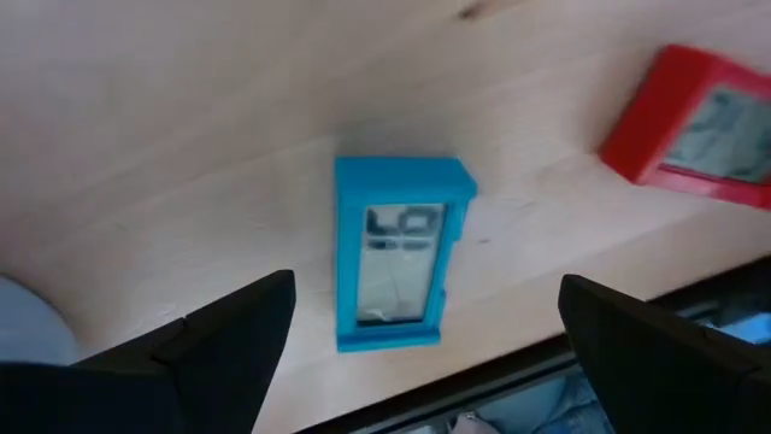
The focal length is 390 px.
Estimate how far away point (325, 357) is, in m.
0.153
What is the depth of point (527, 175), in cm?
11.8
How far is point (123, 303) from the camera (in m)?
0.119
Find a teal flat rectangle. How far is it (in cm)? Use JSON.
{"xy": [398, 254], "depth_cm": 11.2}
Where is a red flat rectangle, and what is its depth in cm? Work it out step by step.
Pixel: (699, 115)
Opposite edges: (682, 191), (709, 52)
Size in pixels = √((709 − 682)² + (191 − 52)²) = 142 px
Actual size ≈ 3.9 cm
Distance = focal length × actual size / size in pixels = 390 × 3.9 / 142 = 10.7 cm
